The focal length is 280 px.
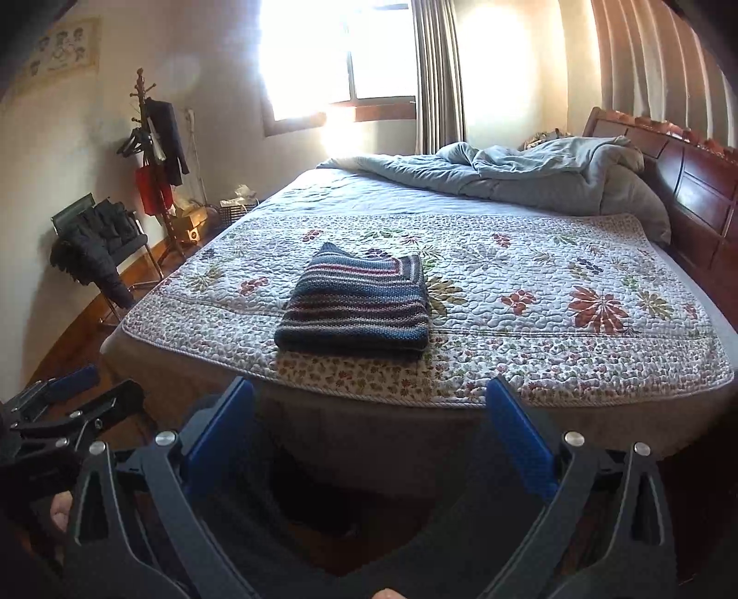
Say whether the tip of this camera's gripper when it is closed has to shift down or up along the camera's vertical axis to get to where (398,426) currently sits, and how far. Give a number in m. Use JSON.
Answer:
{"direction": "down", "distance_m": 0.153}

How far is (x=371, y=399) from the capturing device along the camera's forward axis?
40.3 cm

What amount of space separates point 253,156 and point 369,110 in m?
1.175

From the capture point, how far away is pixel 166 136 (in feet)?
4.757

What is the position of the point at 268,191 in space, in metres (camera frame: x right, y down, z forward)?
(-1.004, -1.087, 2.486)

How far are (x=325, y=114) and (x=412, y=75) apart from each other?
808 mm

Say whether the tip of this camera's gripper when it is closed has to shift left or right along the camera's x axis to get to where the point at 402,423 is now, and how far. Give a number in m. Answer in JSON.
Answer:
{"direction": "right", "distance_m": 0.047}

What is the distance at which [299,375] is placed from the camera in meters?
0.435

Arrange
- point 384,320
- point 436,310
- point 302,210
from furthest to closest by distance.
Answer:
point 302,210 → point 436,310 → point 384,320

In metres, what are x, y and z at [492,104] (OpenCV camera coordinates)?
(0.954, -1.559, 1.669)

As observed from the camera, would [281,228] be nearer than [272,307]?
No

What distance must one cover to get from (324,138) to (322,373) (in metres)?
2.326

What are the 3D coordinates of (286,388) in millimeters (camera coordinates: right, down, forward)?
(-137, 138, 430)

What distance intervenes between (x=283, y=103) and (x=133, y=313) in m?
2.306

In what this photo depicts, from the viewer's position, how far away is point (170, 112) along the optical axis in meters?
1.373

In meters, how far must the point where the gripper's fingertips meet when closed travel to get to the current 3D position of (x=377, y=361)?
0.323

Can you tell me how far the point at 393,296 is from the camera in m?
0.461

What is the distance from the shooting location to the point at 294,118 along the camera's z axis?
2.060 metres

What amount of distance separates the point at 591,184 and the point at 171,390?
1.517 meters

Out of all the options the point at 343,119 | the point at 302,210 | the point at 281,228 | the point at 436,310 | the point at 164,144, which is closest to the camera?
the point at 436,310

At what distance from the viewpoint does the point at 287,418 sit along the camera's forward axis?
1.450 feet

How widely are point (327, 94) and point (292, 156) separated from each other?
0.665 metres

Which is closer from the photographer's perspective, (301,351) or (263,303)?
(301,351)

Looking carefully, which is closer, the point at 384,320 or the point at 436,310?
the point at 384,320

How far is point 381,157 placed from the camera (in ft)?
5.043

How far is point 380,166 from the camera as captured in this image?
4.862 feet

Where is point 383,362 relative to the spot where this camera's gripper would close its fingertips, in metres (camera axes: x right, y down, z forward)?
(0.019, 0.058, 0.315)
